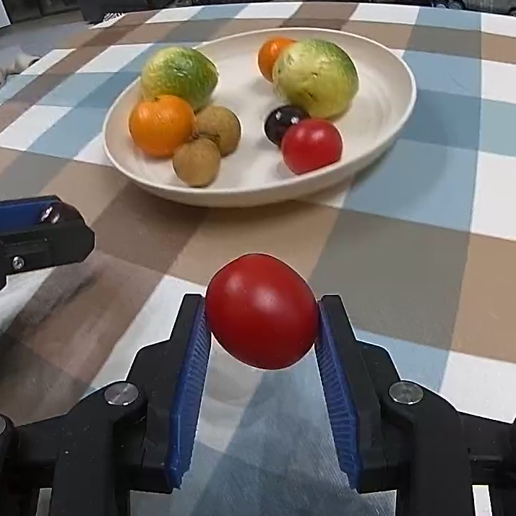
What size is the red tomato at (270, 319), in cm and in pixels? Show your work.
True span ≈ 3.1 cm
Edge pixels: (220, 269), (304, 354)
Apparent span = √((304 - 220)² + (354 - 269)²) = 120 px
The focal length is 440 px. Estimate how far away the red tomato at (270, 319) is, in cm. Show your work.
Depth = focal length · true span / apparent span = 440 · 3.1 / 120 = 11.4 cm
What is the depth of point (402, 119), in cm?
21.8
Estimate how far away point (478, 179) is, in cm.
21.6
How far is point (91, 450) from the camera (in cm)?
6.0
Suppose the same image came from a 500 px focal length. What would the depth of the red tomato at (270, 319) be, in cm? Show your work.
Depth = focal length · true span / apparent span = 500 · 3.1 / 120 = 12.9 cm
